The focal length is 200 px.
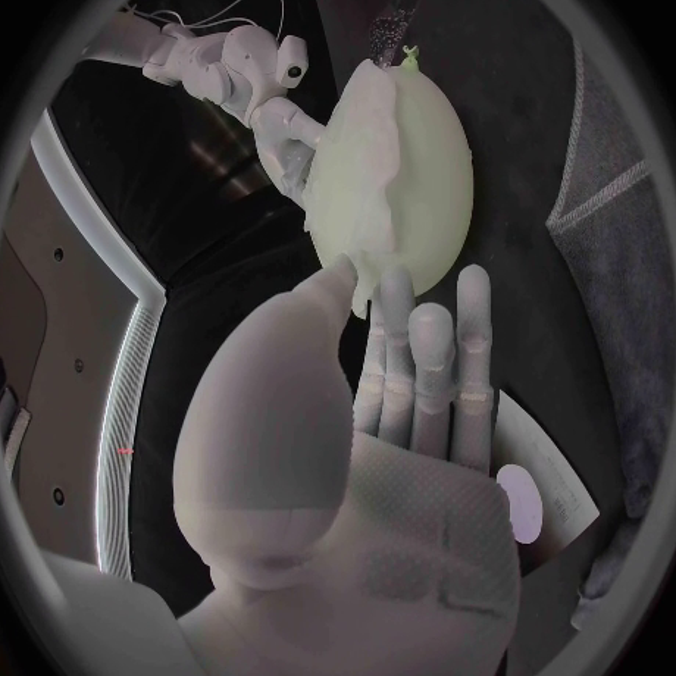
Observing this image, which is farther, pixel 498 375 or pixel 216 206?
pixel 216 206

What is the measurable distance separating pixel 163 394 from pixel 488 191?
4.155 ft

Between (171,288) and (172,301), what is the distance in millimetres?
120

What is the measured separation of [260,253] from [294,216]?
0.220m

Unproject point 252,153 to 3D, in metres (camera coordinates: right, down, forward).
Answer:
(-0.407, -0.701, 0.739)

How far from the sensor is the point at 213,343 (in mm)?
786

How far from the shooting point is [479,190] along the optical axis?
12.2 cm

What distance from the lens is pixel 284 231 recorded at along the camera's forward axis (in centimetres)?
89.0

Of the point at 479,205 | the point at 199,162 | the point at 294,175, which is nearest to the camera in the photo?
the point at 479,205

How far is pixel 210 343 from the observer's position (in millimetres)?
792

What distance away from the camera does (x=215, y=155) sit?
2.253 ft

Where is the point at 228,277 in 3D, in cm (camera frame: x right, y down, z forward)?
(-55.7, -24.9, 90.5)

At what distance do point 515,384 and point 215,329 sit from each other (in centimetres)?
99.3

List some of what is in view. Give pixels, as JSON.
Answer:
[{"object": "white sheet mask", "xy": [368, 165]}]

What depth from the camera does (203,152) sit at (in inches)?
25.86

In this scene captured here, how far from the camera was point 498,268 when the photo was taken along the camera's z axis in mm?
130

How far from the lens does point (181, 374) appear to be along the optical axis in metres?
0.789

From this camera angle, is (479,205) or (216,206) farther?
(216,206)
